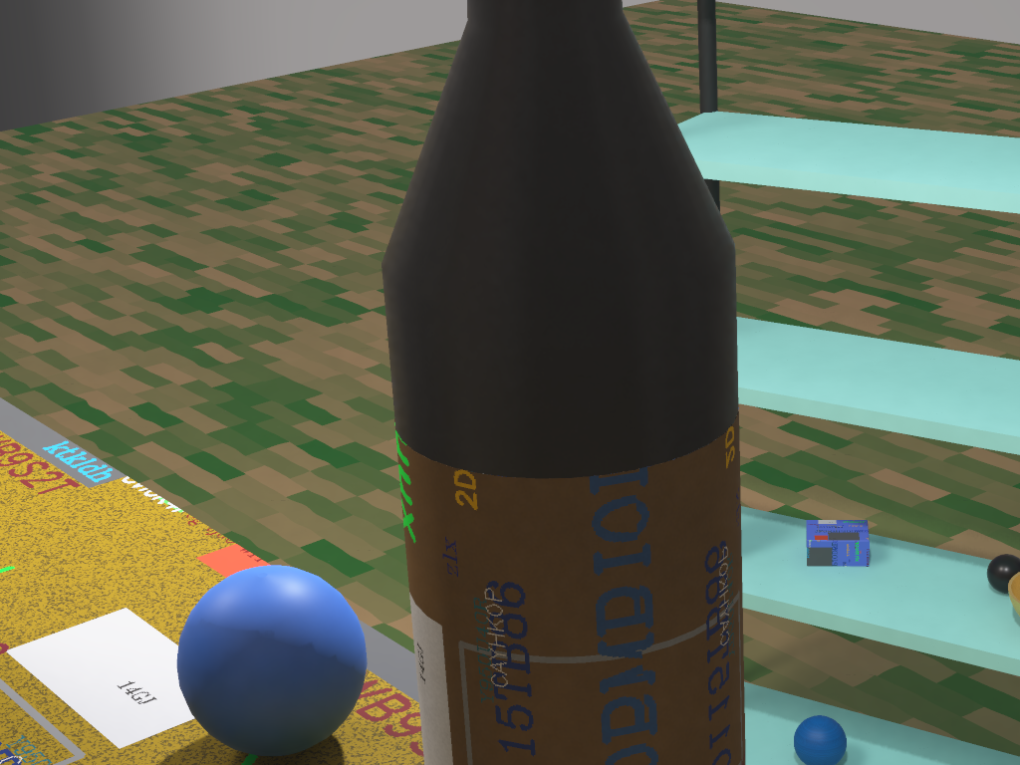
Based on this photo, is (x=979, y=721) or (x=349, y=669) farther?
(x=979, y=721)

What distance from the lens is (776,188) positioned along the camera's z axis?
434.9 centimetres

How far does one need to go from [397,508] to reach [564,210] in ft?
8.094

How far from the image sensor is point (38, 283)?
4003 mm

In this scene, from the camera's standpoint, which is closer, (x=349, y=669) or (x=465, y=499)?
(x=465, y=499)

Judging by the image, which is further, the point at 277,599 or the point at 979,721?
the point at 979,721

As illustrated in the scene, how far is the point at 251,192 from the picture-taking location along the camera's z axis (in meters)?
4.594

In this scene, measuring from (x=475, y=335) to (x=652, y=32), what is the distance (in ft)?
19.465

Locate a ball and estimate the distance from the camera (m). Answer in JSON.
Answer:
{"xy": [272, 660], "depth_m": 0.553}

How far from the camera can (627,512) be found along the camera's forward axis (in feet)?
1.299

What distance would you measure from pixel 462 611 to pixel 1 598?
33.3cm

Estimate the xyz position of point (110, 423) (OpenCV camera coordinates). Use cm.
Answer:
(-66.8, 6.9, 322.3)

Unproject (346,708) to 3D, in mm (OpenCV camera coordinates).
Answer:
(-48, 96, 570)

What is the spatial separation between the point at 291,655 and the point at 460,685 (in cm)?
14.4

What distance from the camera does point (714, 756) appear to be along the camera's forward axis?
430mm

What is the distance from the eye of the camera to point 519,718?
41.4 centimetres

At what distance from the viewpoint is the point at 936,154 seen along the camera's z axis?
181.4 cm

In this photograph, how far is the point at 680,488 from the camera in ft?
1.314
